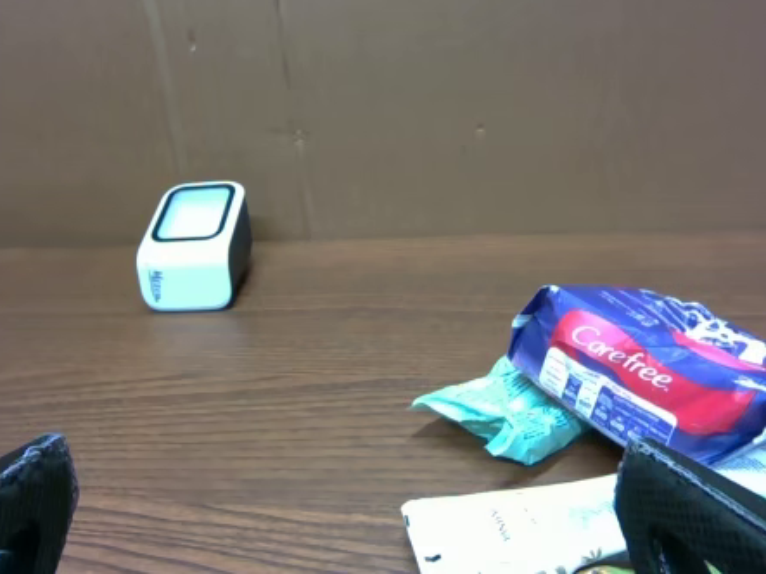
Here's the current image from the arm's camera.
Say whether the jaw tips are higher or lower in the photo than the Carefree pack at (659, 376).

The jaw tips are lower in the photo.

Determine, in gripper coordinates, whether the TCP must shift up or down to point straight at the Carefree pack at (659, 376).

Move down.

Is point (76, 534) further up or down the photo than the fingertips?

Point (76, 534) is further down in the photo.

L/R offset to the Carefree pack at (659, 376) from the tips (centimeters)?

15.1 centimeters right or so.

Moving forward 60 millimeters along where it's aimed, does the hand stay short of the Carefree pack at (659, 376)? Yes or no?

yes

